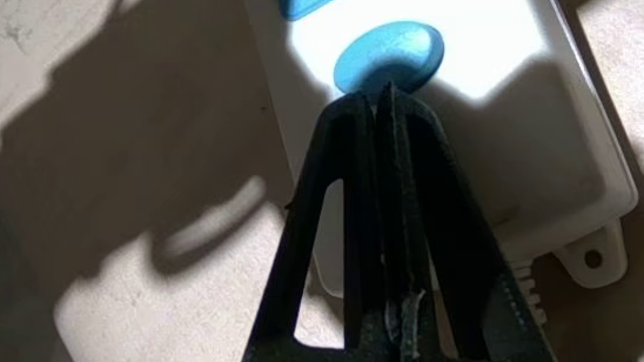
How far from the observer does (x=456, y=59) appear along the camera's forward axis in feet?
0.450

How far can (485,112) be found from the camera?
0.136m

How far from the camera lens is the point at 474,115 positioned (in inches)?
5.37

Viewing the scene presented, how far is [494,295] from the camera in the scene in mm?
90

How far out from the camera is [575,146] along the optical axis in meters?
0.132

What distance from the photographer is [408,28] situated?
0.139 m

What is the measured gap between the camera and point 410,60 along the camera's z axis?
0.138m

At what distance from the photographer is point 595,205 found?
0.432 feet

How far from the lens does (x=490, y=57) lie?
0.135m
